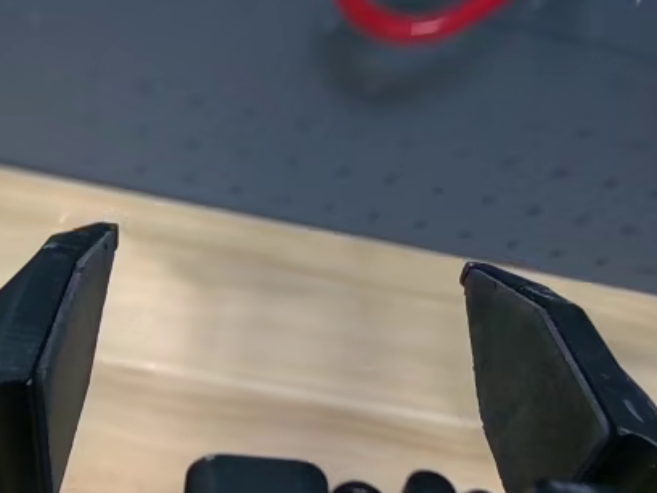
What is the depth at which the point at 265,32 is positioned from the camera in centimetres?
24.6

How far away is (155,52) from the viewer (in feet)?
0.824

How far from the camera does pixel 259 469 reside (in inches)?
2.48

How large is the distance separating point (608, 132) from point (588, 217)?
48mm

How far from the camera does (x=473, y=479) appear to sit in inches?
8.99

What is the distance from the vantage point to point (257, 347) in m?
0.254

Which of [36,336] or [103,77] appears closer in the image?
[36,336]

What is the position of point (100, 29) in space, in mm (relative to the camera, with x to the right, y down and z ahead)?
(-91, -87, 244)

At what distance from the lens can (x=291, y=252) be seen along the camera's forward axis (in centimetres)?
29.3

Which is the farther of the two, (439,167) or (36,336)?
(439,167)

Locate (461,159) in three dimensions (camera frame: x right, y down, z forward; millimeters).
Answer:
(58, -39, 291)

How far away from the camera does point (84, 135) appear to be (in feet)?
0.916

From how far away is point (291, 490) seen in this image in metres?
0.061

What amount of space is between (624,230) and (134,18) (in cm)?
24.5

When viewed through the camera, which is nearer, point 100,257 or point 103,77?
point 100,257

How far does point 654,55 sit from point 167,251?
0.698ft

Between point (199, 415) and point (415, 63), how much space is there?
0.160m

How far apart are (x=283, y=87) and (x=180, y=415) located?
137 mm

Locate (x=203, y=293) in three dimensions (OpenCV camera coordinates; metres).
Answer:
(-0.054, 0.020, 0.269)

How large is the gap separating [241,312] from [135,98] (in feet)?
0.337

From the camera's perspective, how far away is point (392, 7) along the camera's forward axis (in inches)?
9.46
